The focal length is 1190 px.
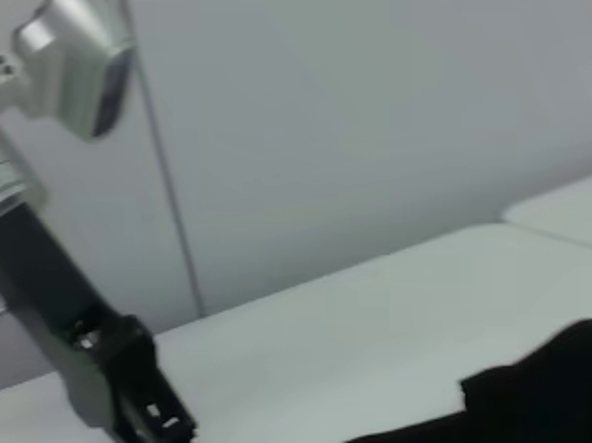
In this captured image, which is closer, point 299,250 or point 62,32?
point 62,32

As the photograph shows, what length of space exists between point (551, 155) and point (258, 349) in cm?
32.1

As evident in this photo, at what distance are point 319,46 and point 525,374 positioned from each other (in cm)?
33.5

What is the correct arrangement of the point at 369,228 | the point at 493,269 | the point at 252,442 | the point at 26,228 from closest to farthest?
the point at 26,228 < the point at 252,442 < the point at 493,269 < the point at 369,228

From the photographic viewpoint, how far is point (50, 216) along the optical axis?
2.628 ft

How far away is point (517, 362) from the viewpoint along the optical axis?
1.958 feet

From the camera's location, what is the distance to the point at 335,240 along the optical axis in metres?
0.871

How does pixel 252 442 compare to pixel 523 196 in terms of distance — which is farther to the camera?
pixel 523 196

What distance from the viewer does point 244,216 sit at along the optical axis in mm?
844

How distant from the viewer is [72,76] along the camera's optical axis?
0.540 m

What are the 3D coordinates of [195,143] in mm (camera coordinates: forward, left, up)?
(821, 69, 54)

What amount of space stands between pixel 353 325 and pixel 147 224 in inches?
7.19

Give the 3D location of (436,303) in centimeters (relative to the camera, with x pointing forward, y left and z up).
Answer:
(72.0, -8.4, -4.9)

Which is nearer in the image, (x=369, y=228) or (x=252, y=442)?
(x=252, y=442)

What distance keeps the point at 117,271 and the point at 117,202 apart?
4.9 cm

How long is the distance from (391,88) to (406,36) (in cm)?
3.8

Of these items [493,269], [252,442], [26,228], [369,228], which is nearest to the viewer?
[26,228]

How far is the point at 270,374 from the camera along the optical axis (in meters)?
0.671

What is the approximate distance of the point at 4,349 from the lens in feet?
2.641

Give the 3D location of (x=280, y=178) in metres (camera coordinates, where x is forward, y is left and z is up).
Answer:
(0.847, 0.011, 0.030)

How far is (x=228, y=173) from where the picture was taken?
834 mm

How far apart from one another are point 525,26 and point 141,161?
0.983 feet

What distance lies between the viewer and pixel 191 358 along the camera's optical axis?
0.724m
